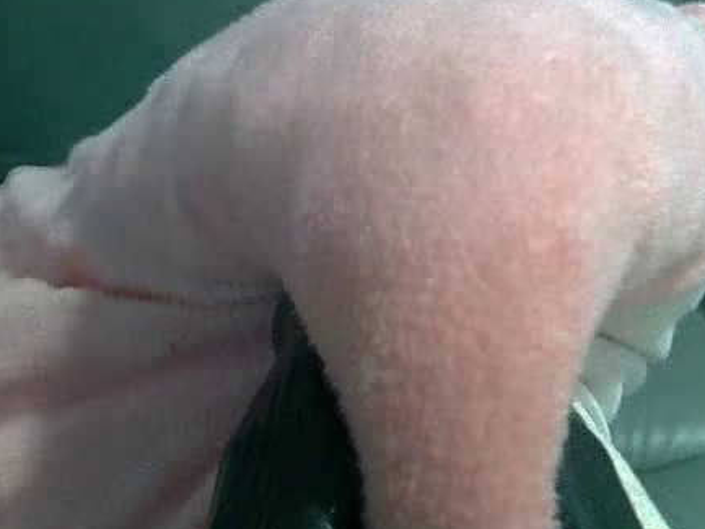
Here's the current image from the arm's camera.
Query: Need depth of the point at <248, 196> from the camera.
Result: Looks like 7.8 centimetres.
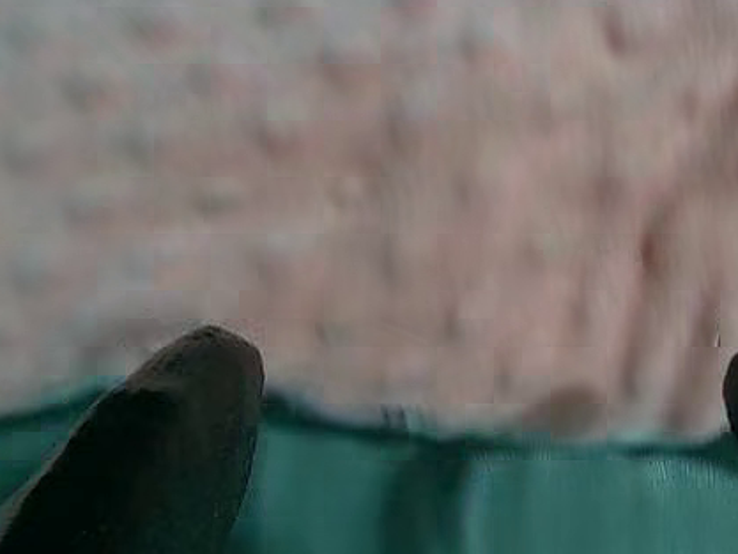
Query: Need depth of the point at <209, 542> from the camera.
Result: Looks like 8.5 centimetres.
